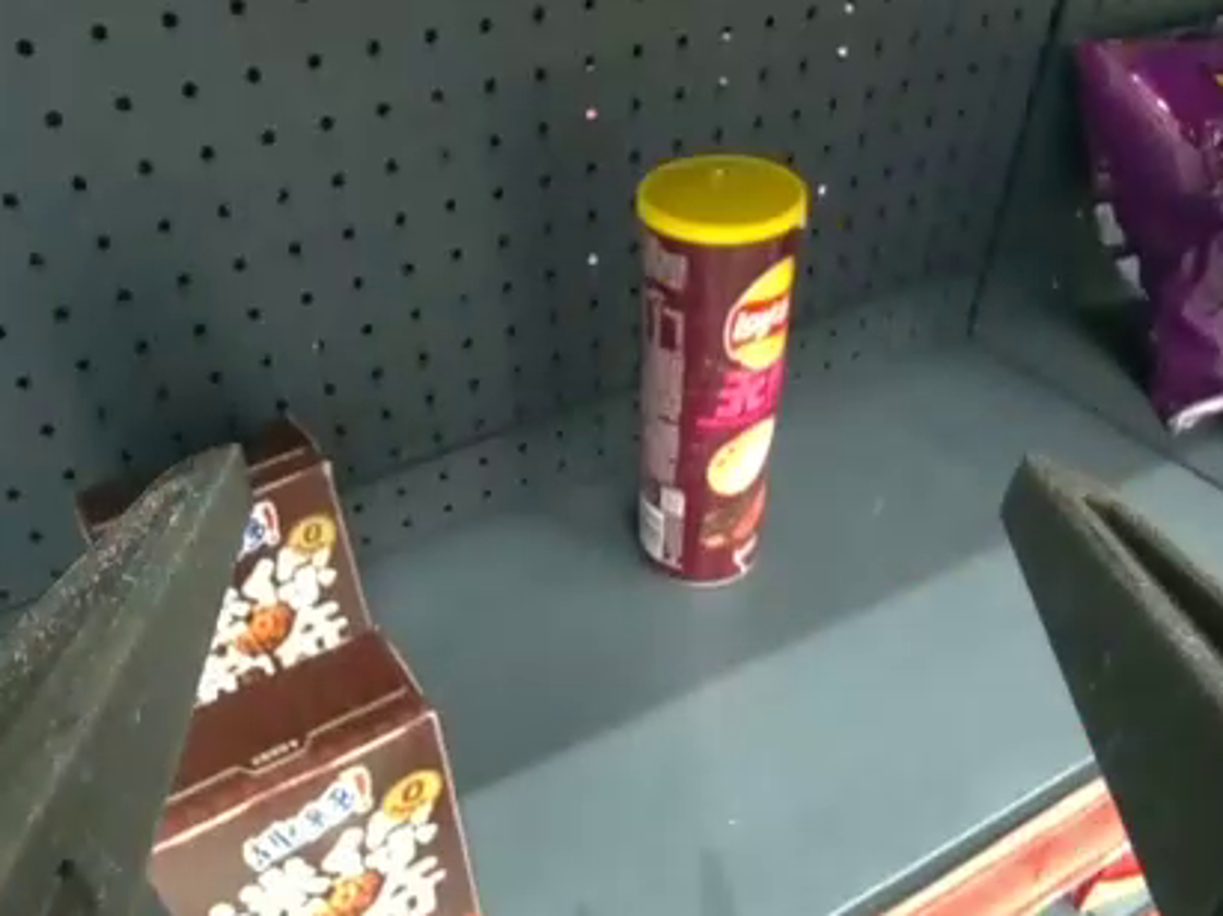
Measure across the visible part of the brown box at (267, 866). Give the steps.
Actual size ~ 8.4 cm
Endpoints: (170, 915), (447, 777)
Apparent size = sqrt((447 - 170)**2 + (915 - 777)**2) = 309 px
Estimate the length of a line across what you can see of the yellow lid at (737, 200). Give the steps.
Actual size ~ 6.7 cm
Endpoints: (638, 200), (807, 200)
Apparent size = 807 - 638 = 169 px
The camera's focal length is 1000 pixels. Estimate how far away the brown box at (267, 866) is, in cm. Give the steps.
Distance from the camera = focal length * actual size / apparent size = 1000 * 8.4 / 309 = 27.2 cm
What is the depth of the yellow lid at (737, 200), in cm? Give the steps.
Distance from the camera = focal length * actual size / apparent size = 1000 * 6.7 / 169 = 39.6 cm
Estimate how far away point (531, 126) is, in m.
0.436
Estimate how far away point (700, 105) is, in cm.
47.1
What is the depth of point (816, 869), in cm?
40.2
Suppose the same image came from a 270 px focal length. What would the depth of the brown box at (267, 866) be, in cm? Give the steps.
Distance from the camera = focal length * actual size / apparent size = 270 * 8.4 / 309 = 7.3 cm
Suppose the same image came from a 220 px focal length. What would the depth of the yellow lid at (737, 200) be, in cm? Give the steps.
Distance from the camera = focal length * actual size / apparent size = 220 * 6.7 / 169 = 8.7 cm
